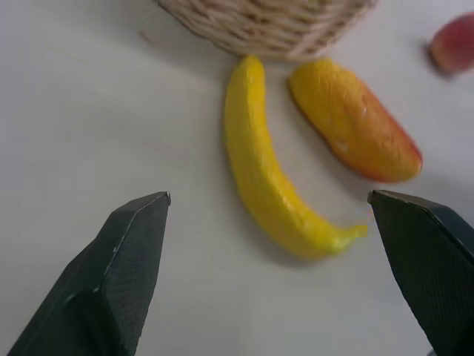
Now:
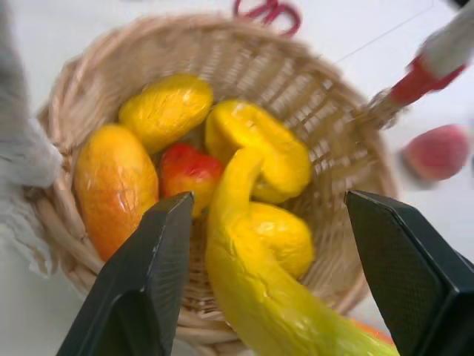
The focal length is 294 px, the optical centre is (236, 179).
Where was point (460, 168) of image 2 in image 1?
out of view
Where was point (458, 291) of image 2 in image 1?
on the gripper
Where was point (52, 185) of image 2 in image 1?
out of view
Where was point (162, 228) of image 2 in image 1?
on the gripper
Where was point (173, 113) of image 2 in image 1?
out of view
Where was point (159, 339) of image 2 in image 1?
on the gripper
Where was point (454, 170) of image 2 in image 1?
out of view
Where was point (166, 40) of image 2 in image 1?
out of view
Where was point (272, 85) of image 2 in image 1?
out of view
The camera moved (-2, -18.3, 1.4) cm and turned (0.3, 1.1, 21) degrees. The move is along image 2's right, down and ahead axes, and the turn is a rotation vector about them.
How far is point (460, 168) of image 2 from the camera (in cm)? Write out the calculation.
Same point in image 1: out of view, so can't triangulate
Depth ≈ 32.1 cm
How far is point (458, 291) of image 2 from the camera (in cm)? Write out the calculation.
Same point in image 1: it moves with the camera, so can't triangulate
Depth ≈ 5.5 cm
